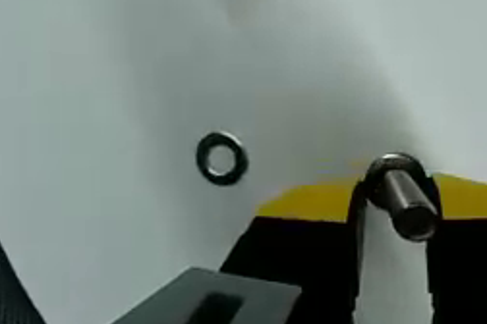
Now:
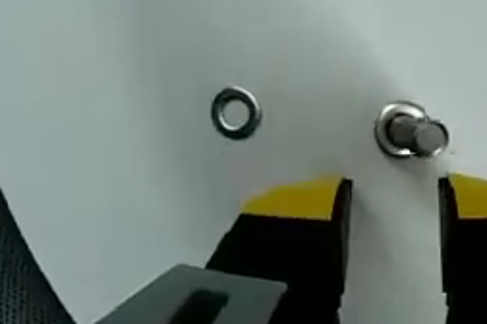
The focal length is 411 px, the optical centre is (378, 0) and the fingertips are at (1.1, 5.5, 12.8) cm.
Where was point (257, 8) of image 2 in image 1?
[247, 44]
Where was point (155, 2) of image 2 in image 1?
[139, 33]
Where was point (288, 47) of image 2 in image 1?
[279, 86]
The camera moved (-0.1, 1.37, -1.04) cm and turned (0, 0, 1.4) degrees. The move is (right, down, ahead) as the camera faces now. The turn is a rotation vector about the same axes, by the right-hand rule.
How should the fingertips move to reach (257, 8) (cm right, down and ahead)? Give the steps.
Same point in image 1: (247, 44)
Lens distortion: small
With the camera's turn undone = (247, 44) rotated by (0, 0, -1.4) degrees = (248, 47)
Disparity in y = 47 - 8 = 39 px
Pixels from centre = 47 - 0 = 47 px
Depth = (focal length × move down - pixels from centre × move ahead) / disparity = (411 × 1.37 - 47 × (-1.04)) / 39 = (563.07 - (-48.88)) / 39 = 611.95 / 39 = 15.7 cm
Right of the camera ≈ -4.8 cm
Down from the camera ≈ 0.3 cm
From the fingertips = (right, down, depth) - fingertips = (-4.8, 0.3, 15.7) - (1.1, 5.5, 12.8) = (-5.9, -5.2, 2.9) cm
Would the fingertips close on that exact spot? no
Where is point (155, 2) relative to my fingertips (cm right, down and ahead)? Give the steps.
Same point in image 1: (139, 33)
Lens distortion: too large to triangulate
Depth by eye ≈ 15.0 cm
Right of the camera ≈ -9.1 cm
Down from the camera ≈ 0.1 cm
From the fingertips = (right, down, depth) - fingertips = (-9.1, 0.1, 15.0) - (1.1, 5.5, 12.8) = (-10.2, -5.4, 2.2) cm
Would the fingertips close on that exact spot? no
